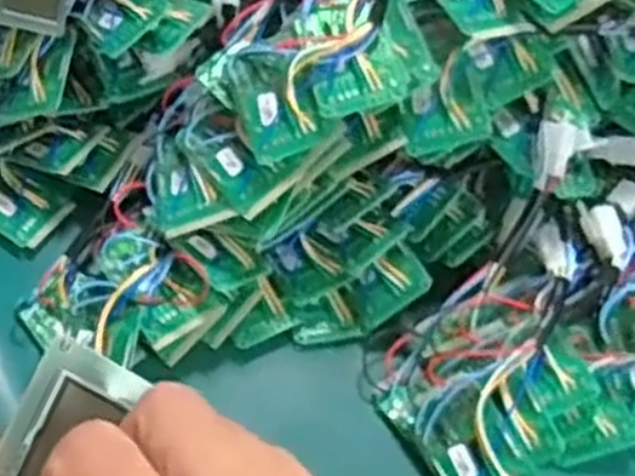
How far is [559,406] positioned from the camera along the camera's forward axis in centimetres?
58.8

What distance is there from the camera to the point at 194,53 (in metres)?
0.623

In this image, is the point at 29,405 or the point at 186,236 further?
the point at 186,236

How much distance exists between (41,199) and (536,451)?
0.348 metres

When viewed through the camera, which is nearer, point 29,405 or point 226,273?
point 29,405

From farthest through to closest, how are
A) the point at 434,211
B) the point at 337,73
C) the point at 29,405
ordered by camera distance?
the point at 434,211 > the point at 337,73 > the point at 29,405

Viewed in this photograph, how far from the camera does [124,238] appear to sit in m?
0.608

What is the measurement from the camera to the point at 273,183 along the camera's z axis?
567 millimetres

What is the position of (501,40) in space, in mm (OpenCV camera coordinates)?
(108, -120, 608)

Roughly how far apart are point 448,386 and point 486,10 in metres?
0.223

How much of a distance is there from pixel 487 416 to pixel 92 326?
0.237m

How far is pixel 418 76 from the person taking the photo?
578 millimetres

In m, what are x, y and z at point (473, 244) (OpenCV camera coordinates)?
(0.096, 0.004, 0.637)

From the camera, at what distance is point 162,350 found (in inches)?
22.72

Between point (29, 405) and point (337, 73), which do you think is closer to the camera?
point (29, 405)

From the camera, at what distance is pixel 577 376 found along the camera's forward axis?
60.2cm

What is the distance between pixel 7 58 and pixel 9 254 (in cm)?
13.1

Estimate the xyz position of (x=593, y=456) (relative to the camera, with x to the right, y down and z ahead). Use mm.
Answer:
(157, 127, 602)

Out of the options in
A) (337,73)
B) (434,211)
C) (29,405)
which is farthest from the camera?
(434,211)

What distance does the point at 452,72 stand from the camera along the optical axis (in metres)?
0.593

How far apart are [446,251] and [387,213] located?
47mm

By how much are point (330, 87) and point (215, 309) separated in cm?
15.0

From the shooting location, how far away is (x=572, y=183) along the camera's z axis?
0.643 meters
